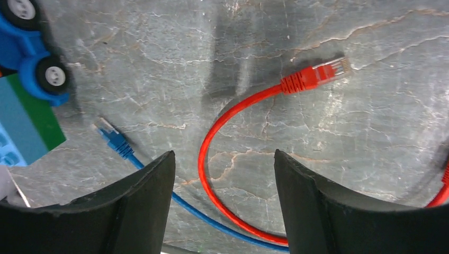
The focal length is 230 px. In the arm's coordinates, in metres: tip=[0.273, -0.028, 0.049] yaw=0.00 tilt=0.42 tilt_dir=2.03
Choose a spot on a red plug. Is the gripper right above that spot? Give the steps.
Red plug: at (317, 75)
Going straight down, the gripper lands at: (235, 126)
Gap right in the picture: about 0.053 m
Gap up in the picture: about 0.048 m
Picture right, in the arm's axes = (cos(yaw), sin(yaw)) = (cos(0.00), sin(0.00)) = (1.000, 0.000)
Picture up, in the arm's axes = (-sin(yaw), cos(yaw)) = (0.000, 1.000)
Move = gap right * picture right + gap up * picture up = 0.053 * (1.000, 0.000) + 0.048 * (0.000, 1.000) = (0.053, 0.048) m
Goal = tip + move = (0.273, -0.028) + (0.053, 0.048) = (0.326, 0.020) m
Length of the move = sqrt(0.053^2 + 0.048^2) = 0.072 m
Lined up (within 0.02 m)? 0.072 >= 0.02, so no
